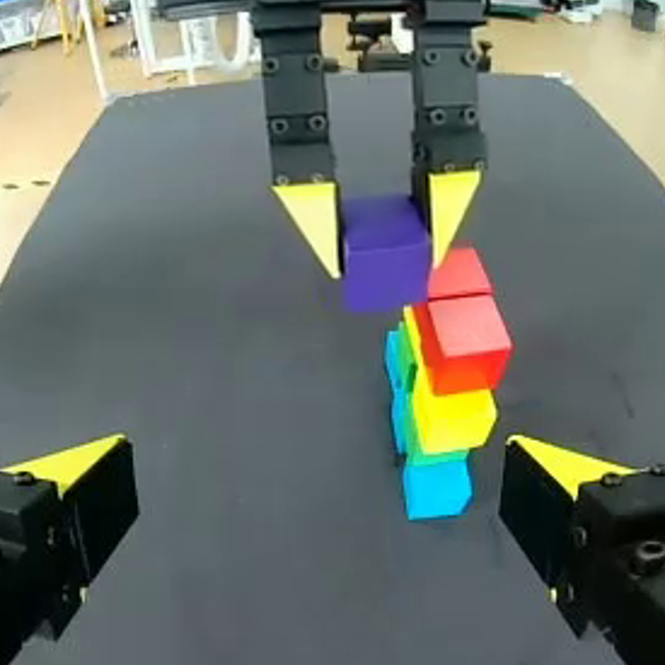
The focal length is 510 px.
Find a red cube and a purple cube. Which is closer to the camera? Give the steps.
Red cube: pixel (463, 332), depth ≈ 20.3 cm
Purple cube: pixel (383, 228), depth ≈ 18.2 cm
Comparison: 18.2 < 20.3
Closer to the camera: purple cube
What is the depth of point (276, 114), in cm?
16.2
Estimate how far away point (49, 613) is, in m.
0.06
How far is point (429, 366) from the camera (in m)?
0.21
